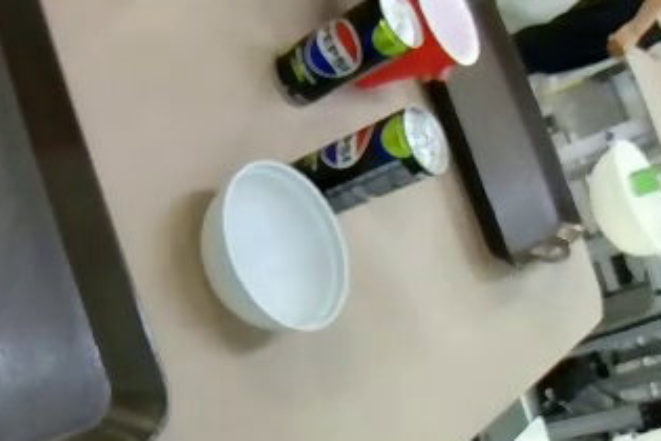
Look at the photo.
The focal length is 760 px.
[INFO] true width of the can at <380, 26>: 5 cm
